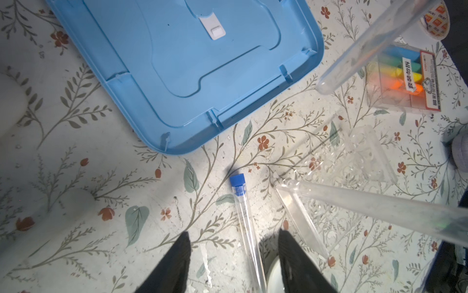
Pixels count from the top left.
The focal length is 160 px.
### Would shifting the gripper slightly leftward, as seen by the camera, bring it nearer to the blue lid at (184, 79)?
Yes.

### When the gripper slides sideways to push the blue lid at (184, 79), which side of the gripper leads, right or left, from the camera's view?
Left.

